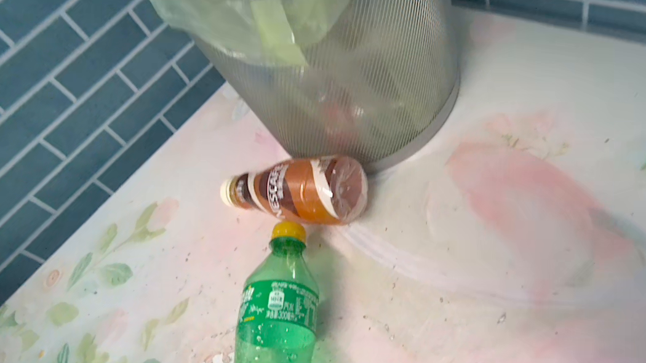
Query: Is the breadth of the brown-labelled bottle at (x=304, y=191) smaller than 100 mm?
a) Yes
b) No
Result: a
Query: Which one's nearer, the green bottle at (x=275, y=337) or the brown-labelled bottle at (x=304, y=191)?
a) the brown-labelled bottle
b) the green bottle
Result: b
